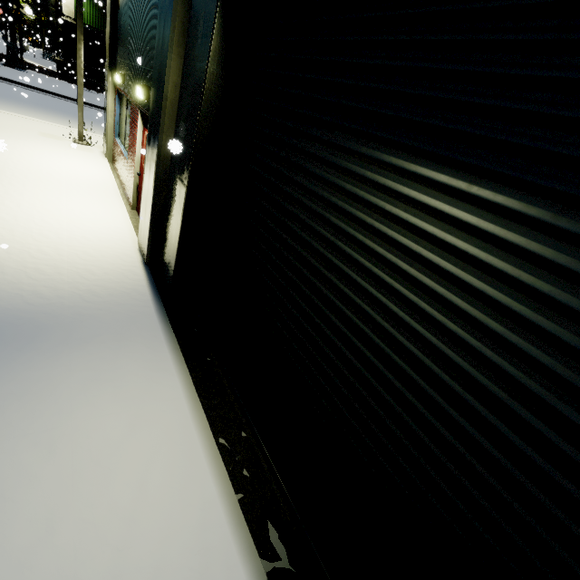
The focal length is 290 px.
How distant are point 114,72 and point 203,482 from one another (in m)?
12.5

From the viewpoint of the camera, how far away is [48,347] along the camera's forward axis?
11.3 feet

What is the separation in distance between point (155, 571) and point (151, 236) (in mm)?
4711

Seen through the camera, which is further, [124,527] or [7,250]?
[7,250]

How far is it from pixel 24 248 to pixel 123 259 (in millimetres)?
1455

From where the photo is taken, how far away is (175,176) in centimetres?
466

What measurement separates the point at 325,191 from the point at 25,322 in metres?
4.02

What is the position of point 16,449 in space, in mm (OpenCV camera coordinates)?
(-2385, 1388, 2531)

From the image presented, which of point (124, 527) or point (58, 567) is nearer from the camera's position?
point (58, 567)

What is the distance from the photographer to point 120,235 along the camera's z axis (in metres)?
6.31

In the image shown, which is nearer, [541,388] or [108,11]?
[541,388]

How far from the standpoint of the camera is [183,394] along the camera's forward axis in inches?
138

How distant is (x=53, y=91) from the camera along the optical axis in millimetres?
19922

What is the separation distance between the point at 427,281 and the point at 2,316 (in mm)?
4799

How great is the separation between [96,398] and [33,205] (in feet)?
17.8

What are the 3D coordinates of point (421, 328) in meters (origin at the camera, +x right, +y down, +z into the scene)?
(0.82, 0.24, 1.80)

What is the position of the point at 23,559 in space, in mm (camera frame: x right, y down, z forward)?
(-1864, 1883, 2025)

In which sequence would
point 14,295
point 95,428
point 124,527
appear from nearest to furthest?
point 124,527 < point 95,428 < point 14,295

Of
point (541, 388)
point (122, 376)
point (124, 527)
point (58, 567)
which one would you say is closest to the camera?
point (541, 388)

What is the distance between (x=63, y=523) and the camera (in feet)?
7.36

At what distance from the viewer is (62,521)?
88.6 inches

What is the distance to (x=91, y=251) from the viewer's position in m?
5.44

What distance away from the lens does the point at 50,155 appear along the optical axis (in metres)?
9.12
